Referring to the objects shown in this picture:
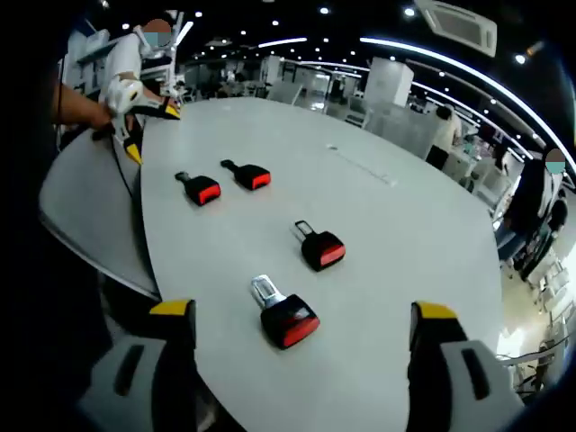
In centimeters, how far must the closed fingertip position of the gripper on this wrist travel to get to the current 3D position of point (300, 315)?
5.2

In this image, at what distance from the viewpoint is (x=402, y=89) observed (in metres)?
3.249

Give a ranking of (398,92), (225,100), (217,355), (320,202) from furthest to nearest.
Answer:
(398,92) > (225,100) > (320,202) > (217,355)

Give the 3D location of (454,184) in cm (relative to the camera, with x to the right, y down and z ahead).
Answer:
(86.2, -20.1, 74.7)

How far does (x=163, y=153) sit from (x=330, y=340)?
615 mm

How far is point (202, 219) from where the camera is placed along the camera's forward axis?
11.28 inches

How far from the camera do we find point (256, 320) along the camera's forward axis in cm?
18.7

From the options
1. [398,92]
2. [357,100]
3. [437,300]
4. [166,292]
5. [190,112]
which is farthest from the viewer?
[398,92]

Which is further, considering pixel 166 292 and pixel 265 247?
pixel 265 247

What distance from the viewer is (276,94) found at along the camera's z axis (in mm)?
1562

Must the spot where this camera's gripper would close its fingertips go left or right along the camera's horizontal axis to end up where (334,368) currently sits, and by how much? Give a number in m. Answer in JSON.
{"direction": "right", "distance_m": 0.039}

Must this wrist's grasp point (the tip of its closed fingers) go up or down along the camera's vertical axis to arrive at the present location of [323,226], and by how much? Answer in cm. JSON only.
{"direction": "up", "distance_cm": 5.3}

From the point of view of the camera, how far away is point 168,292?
0.607ft

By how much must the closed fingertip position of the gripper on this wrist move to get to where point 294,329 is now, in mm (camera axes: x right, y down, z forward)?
(-3, 40, 33)

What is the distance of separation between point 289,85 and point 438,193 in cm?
161.0

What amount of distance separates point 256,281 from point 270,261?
37 millimetres

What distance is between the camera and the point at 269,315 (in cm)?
17.0

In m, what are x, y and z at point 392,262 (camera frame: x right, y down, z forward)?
(0.164, 0.068, 0.283)

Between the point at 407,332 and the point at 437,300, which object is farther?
the point at 437,300

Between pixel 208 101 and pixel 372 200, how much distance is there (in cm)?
159.2

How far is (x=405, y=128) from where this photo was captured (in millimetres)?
998

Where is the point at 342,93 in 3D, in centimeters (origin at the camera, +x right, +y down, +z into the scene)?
(139.8, -370.8, 449.9)

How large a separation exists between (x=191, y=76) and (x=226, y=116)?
546.7 centimetres

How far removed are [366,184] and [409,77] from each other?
16.475 feet

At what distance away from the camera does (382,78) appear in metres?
3.352

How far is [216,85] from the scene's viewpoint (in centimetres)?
428.7

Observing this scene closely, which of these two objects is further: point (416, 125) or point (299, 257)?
point (416, 125)
